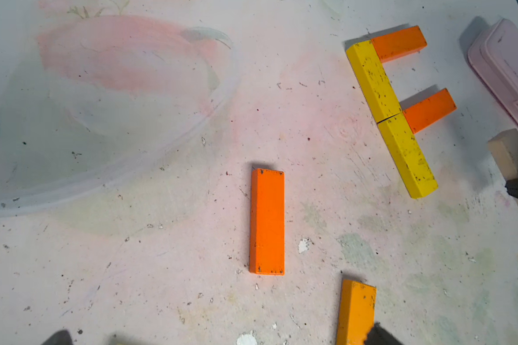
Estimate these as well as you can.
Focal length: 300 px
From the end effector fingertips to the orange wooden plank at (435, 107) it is 38.7 centimeters.
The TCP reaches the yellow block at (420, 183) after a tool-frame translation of 22.1 centimeters right, 7.9 centimeters down and 22.0 centimeters forward.
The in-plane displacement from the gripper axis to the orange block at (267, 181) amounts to 4.4 centimeters right and 5.2 centimeters down.
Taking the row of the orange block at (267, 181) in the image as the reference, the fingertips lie below it.
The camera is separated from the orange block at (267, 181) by 27.6 centimeters.
